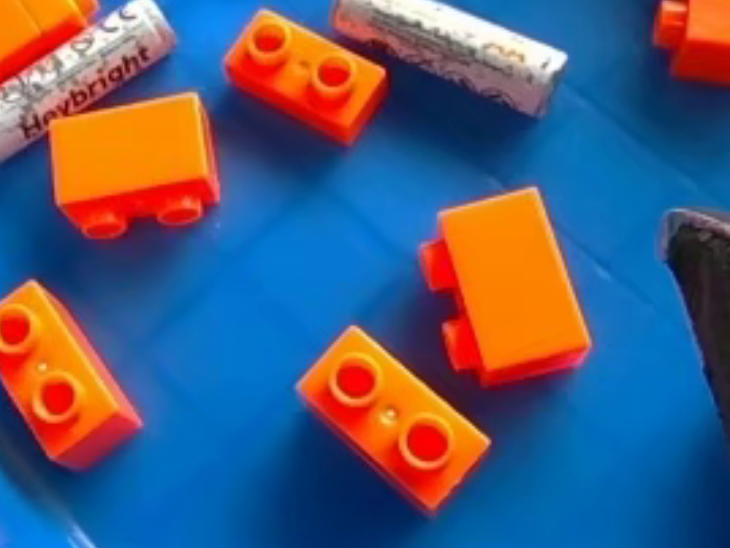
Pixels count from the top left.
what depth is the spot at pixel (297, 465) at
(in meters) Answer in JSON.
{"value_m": 0.187}
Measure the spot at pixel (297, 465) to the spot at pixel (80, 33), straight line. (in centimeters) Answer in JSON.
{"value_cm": 9.3}
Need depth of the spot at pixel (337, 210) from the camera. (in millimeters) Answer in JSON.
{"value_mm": 202}
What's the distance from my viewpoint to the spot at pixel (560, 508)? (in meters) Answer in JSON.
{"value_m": 0.183}
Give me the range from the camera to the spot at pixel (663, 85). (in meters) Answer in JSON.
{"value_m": 0.206}
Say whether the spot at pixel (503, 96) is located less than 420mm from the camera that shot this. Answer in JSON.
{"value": true}
